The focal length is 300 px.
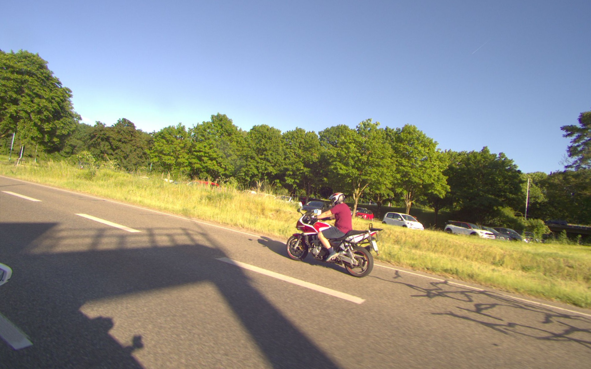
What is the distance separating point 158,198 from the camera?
16714 millimetres

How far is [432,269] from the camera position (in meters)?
7.95

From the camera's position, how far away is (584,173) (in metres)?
32.4

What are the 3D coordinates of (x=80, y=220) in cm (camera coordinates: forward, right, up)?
(856, -609, -75)

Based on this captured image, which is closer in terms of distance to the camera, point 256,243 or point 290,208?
point 256,243

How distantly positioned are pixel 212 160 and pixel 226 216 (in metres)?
38.2

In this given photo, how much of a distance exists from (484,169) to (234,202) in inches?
1606

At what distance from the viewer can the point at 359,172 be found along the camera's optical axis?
3557cm

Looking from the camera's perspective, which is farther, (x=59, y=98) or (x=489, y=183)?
(x=489, y=183)

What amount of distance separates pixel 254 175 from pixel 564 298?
130 feet

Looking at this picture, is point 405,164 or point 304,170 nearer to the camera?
point 405,164

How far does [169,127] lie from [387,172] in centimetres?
3753

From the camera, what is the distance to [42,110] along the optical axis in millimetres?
32958

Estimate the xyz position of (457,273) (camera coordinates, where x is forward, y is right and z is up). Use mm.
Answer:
(7776, 4109, -1986)

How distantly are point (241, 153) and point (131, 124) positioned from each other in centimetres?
3437

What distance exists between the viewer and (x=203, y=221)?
1202 cm

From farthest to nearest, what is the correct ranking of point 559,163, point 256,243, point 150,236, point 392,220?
point 559,163 → point 392,220 → point 256,243 → point 150,236

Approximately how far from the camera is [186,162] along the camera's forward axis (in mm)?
51635

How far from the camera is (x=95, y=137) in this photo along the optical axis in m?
63.6

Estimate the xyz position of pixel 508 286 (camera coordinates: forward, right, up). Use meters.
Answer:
(7.17, 4.98, -2.12)

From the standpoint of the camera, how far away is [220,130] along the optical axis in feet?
174

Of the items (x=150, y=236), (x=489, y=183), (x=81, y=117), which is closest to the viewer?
(x=150, y=236)

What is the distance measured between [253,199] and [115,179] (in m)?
11.1
